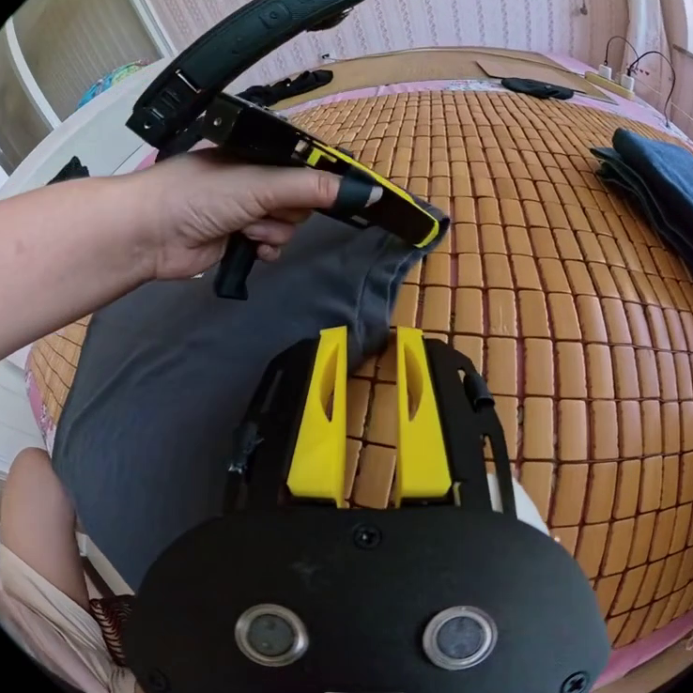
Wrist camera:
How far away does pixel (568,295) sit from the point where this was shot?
Looks like 15.6 centimeters.

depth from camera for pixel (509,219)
20.3 centimeters from the camera.

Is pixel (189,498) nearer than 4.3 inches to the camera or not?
no

